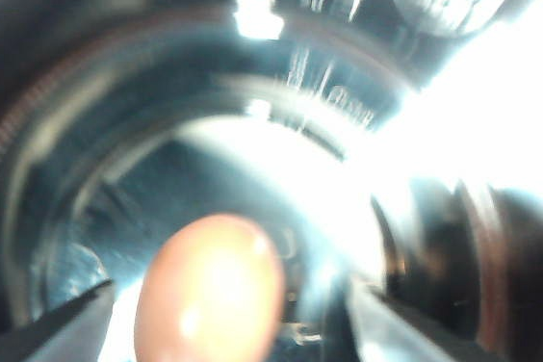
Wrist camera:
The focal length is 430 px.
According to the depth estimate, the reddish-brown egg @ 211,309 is twelve centimetres from the camera.
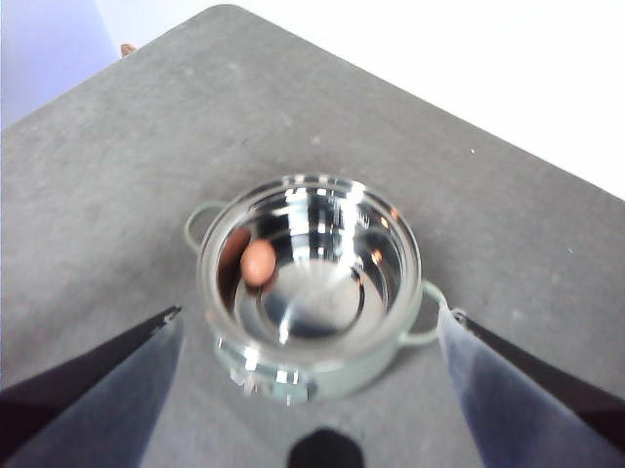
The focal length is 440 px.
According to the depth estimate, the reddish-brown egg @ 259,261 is fifty-one centimetres from the camera.
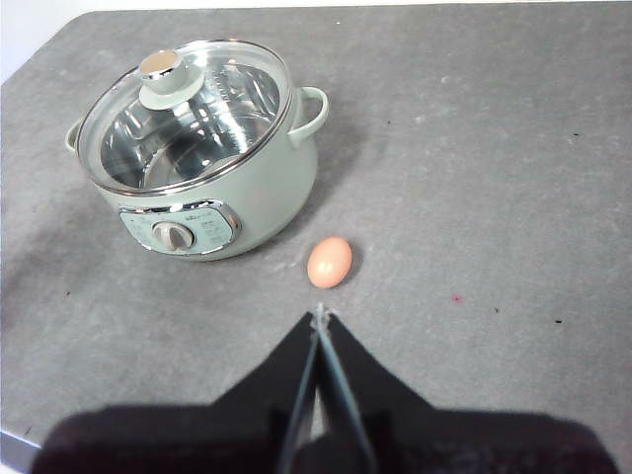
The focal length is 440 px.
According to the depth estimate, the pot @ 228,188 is forty-two centimetres from the camera.
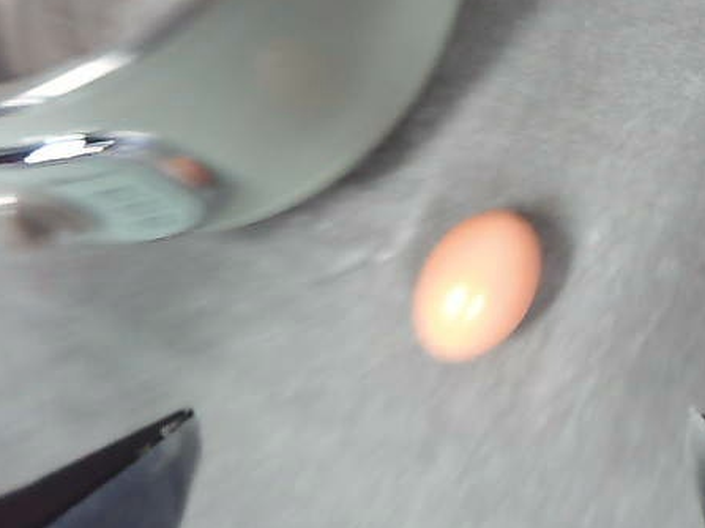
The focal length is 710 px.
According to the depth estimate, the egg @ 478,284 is twenty-six centimetres from the camera.
